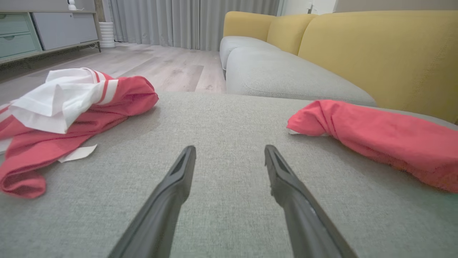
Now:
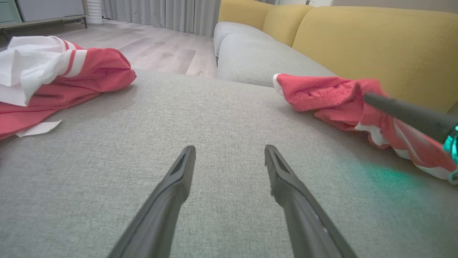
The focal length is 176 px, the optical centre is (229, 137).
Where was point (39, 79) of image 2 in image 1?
[79, 109]
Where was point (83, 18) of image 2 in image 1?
[96, 43]
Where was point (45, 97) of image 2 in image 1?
[80, 124]
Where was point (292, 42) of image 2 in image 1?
[297, 50]
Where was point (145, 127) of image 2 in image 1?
[173, 146]
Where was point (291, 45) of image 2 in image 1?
[297, 53]
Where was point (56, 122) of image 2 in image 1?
[93, 147]
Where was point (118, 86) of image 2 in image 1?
[144, 109]
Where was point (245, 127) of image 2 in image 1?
[265, 141]
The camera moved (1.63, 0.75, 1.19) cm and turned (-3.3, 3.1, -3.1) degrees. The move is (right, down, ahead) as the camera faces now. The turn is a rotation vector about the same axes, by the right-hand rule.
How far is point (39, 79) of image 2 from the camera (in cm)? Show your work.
Same point in image 1: (79, 109)
Lens distortion: too large to triangulate
Depth: about 16.6 cm
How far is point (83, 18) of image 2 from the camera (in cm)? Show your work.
Same point in image 1: (96, 43)
Lens distortion: too large to triangulate
Depth: about 215.7 cm
